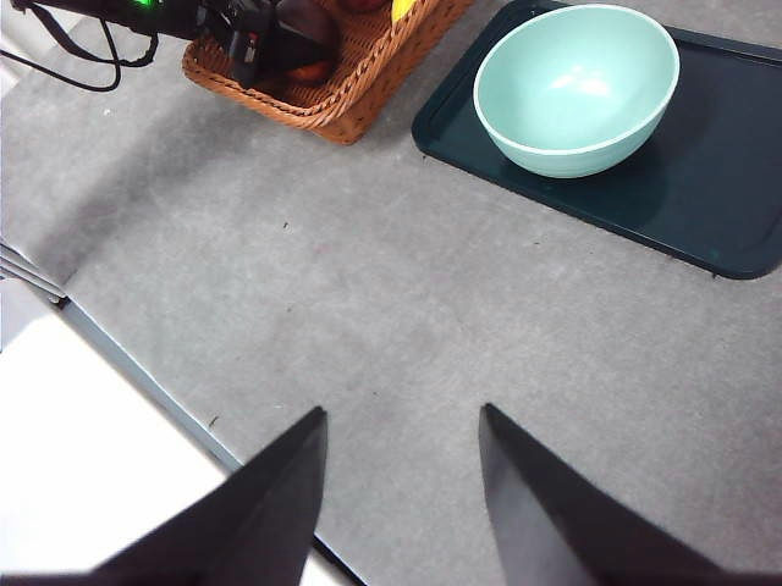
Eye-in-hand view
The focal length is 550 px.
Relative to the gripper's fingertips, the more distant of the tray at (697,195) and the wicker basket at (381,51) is the wicker basket.
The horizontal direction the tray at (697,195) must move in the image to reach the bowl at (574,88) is left.
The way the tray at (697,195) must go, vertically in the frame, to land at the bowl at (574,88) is up.
